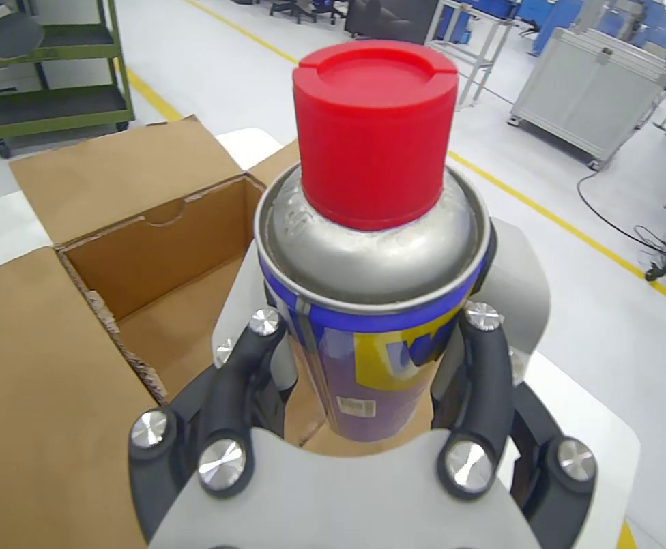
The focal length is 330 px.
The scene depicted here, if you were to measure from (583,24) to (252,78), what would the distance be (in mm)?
2771

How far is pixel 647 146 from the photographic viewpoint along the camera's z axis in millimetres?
3345

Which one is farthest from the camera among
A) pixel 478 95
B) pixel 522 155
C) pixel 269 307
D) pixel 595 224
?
pixel 478 95

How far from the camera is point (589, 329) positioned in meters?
1.401

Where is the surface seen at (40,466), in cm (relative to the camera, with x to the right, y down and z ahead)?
(-19.5, 12.9, 22.7)

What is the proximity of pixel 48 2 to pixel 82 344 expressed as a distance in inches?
75.82

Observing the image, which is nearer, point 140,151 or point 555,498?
point 555,498

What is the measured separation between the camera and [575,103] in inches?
94.86

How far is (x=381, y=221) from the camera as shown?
0.073m

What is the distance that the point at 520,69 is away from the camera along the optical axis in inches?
156.00

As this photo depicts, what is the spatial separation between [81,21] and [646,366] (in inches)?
120.42

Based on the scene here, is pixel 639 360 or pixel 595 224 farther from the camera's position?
pixel 595 224

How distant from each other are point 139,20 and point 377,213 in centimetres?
407.0

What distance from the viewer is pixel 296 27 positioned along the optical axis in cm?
350.4

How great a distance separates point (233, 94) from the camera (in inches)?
88.37

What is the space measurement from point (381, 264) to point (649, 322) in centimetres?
215.8

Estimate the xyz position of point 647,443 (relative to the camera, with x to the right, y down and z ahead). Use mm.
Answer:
(1162, 643, 1102)

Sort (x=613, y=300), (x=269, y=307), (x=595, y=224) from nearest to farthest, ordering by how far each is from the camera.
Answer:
(x=269, y=307)
(x=613, y=300)
(x=595, y=224)

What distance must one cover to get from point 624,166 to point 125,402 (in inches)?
161.04

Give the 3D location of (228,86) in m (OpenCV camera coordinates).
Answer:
(-0.785, -1.380, 2.310)

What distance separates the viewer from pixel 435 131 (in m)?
0.061

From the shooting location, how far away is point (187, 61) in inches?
96.91

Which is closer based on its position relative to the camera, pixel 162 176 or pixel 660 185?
pixel 162 176
